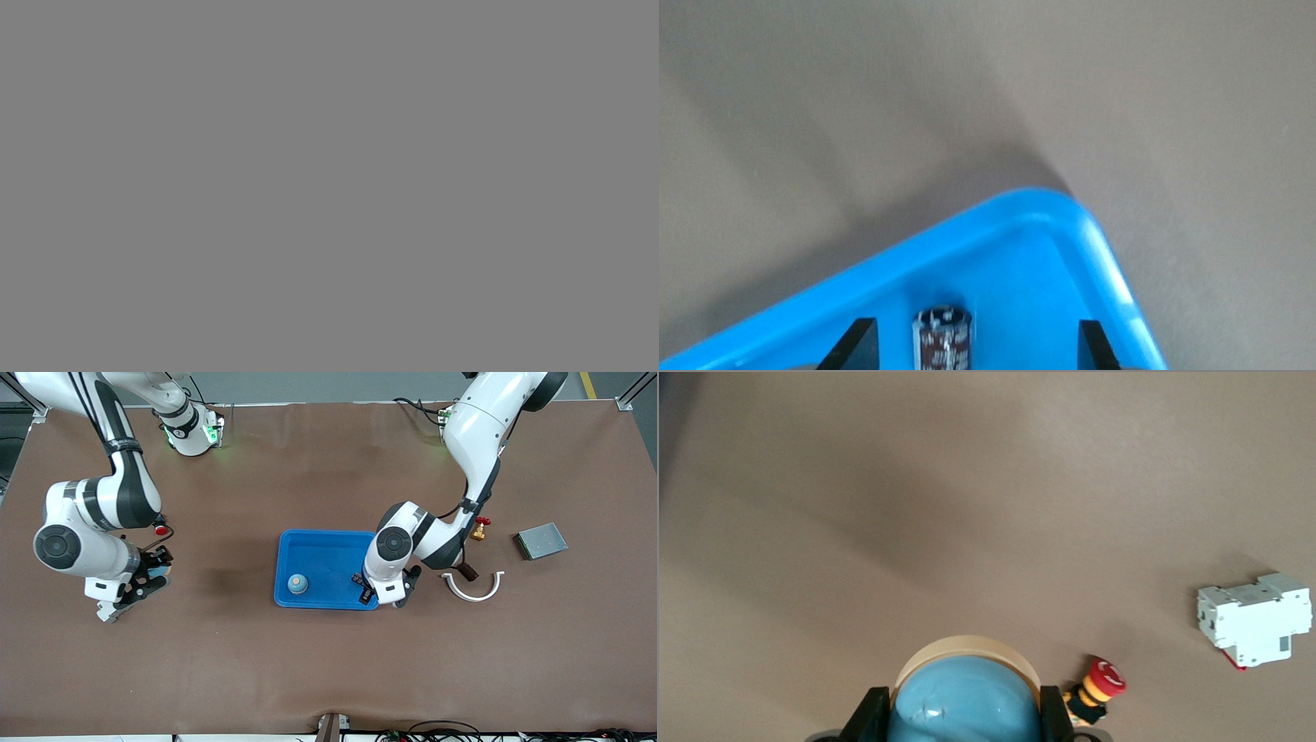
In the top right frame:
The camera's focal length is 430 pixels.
The approach-axis offset between the TCP and the dark brown capacitor at pixel column 943, row 358 is forty-one millimetres.
The alignment correction needed for the dark brown capacitor at pixel column 943, row 358 in the gripper frame is nineteen millimetres left and twenty-four millimetres down.
